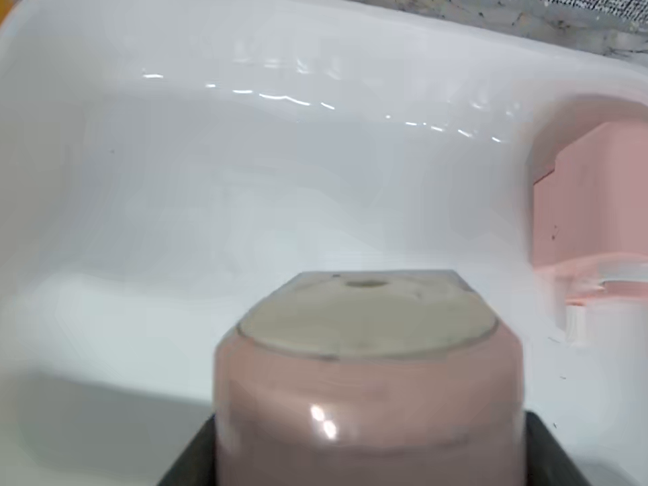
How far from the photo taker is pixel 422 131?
276mm

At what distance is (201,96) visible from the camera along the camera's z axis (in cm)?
26.9

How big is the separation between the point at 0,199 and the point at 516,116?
274mm

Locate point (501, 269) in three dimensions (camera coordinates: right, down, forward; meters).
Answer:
(0.107, 0.014, 0.262)

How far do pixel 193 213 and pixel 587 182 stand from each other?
20.8 centimetres

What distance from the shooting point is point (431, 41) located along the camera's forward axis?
213mm

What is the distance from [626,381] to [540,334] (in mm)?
55

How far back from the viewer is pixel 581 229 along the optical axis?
20.0 cm

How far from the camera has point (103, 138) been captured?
0.267 metres

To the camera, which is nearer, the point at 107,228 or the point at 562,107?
the point at 562,107

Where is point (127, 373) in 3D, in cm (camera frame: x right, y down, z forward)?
(-9.8, 6.0, 24.9)

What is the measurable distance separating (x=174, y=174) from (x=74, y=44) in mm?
78

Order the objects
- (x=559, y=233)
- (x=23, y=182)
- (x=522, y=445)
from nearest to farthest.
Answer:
1. (x=522, y=445)
2. (x=559, y=233)
3. (x=23, y=182)

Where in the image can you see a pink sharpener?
[366,330]

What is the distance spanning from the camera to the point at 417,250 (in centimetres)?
26.3

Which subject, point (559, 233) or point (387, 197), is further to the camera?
point (387, 197)

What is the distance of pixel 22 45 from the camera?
216 millimetres

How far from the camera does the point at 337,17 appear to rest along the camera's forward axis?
21.1 centimetres
